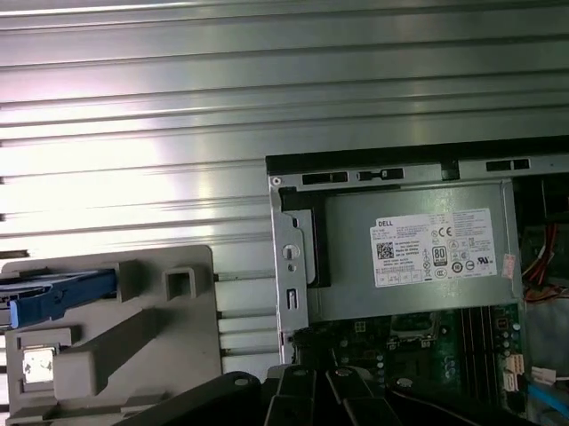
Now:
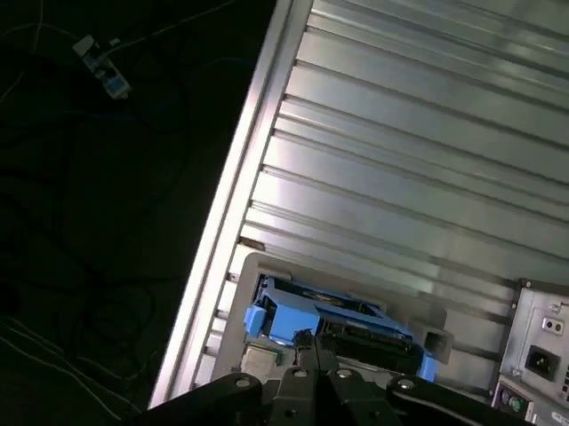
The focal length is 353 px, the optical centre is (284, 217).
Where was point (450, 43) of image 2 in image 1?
out of view
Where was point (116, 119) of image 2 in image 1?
hidden
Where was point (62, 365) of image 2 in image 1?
out of view
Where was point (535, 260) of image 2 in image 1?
hidden
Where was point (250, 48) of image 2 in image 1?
hidden
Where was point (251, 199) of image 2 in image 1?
[2, 213]
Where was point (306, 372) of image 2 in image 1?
on the gripper
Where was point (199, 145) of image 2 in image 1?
hidden
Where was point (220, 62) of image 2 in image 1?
hidden
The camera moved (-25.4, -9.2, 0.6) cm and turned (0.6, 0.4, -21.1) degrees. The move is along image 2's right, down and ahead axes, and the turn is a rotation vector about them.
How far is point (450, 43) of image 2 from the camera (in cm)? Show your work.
Match in image 1: out of view, so can't triangulate
Depth by eye: about 38.4 cm
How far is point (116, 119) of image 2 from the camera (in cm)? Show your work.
Match in image 1: hidden, so can't triangulate
Depth by eye: about 119.0 cm
